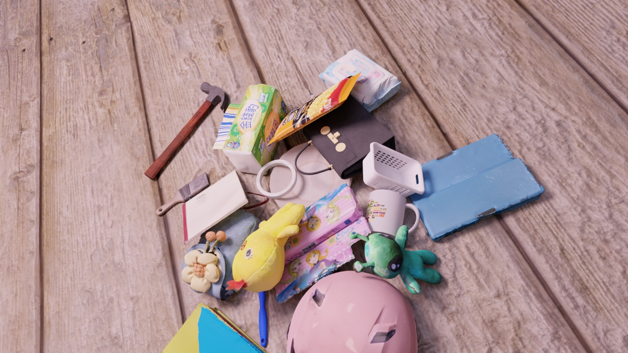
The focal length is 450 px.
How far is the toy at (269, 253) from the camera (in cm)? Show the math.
Opposite edges: (287, 203), (254, 292)
True size: about 18.0 cm
Apparent size = sqrt((287 - 254)^2 + (292 - 203)^2) = 95 px
Distance = focal length * true size / apparent size = 450 * 18.0 / 95 = 85.3 cm
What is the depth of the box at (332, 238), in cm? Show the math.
Opposite edges: (275, 290), (370, 229)
True size: about 22.1 cm
Apparent size = sqrt((370 - 275)^2 + (290 - 229)^2) = 113 px
Distance = focal length * true size / apparent size = 450 * 22.1 / 113 = 88.0 cm
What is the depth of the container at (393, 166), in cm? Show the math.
Opposite edges: (362, 160), (424, 187)
True size: about 13.5 cm
Apparent size = sqrt((424 - 362)^2 + (187 - 160)^2) = 68 px
Distance = focal length * true size / apparent size = 450 * 13.5 / 68 = 89.3 cm
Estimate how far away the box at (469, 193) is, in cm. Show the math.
Opposite edges: (417, 208), (523, 163)
True size: about 23.2 cm
Apparent size = sqrt((523 - 417)^2 + (208 - 163)^2) = 115 px
Distance = focal length * true size / apparent size = 450 * 23.2 / 115 = 90.8 cm
